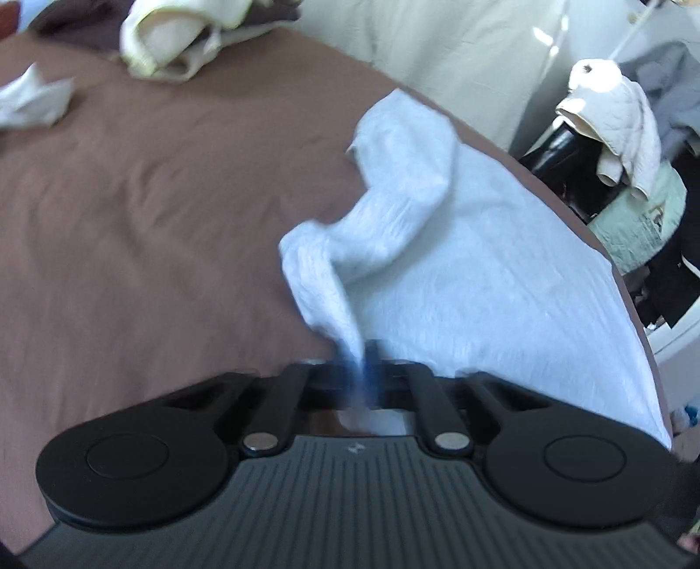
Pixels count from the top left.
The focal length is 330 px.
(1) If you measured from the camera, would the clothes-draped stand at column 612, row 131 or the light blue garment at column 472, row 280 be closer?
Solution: Weighing the clothes-draped stand at column 612, row 131 against the light blue garment at column 472, row 280 for camera distance, the nearer is the light blue garment.
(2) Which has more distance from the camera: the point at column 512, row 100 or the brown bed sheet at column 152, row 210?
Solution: Between the brown bed sheet at column 152, row 210 and the point at column 512, row 100, the object deeper in the scene is the point at column 512, row 100.
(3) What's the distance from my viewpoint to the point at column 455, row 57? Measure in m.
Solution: The depth of the point at column 455, row 57 is 0.71 metres.
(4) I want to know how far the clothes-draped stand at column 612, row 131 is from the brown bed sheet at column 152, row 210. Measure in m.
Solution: The brown bed sheet at column 152, row 210 lies at a distance from the clothes-draped stand at column 612, row 131 of about 1.15 metres.
